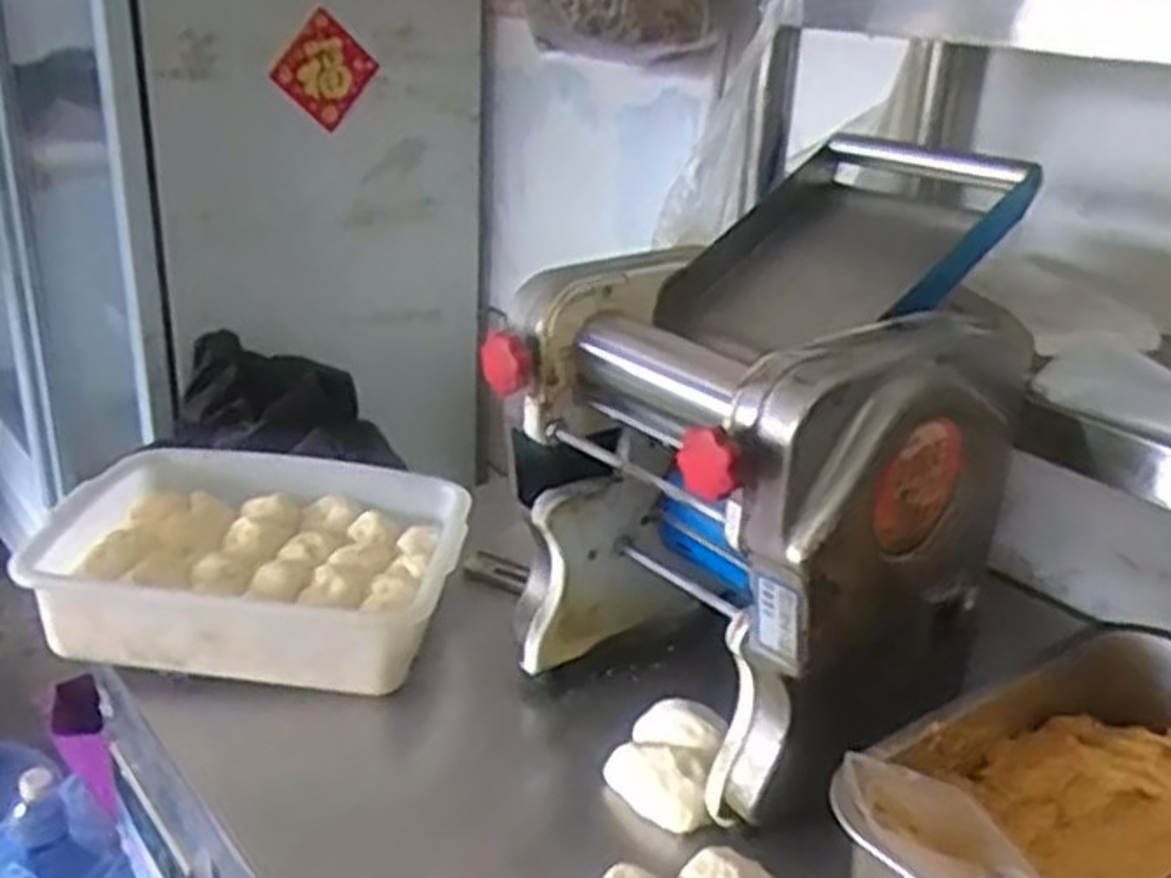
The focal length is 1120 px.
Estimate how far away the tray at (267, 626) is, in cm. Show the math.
Opposite edges: (14, 552), (438, 603)
Real size ≈ 38.8 cm
Apparent size = √((438 − 14)² + (603 − 552)²) = 427 px
Depth = focal length × real size / apparent size = 1120 × 38.8 / 427 = 101.8 cm
